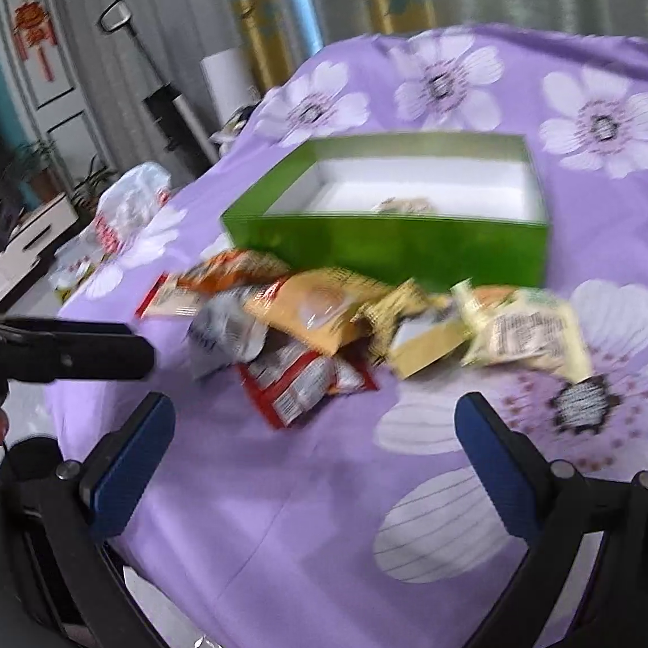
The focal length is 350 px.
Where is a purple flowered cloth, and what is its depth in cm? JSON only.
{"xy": [344, 538], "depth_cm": 14.4}
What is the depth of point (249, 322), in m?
0.24
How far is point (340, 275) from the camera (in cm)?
26.3
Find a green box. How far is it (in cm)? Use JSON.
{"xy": [337, 219], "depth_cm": 25.1}
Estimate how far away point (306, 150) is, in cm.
41.6
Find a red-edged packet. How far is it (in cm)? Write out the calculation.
Location: (287, 381)
Endpoints: (251, 399), (345, 359)
Size in pixels = √((345 - 251)² + (399 - 359)²) = 102 px
Physical size ≈ 6.4 cm
Distance from the camera = focal length · physical size / size in pixels = 350 · 6.4 / 102 = 22.0 cm
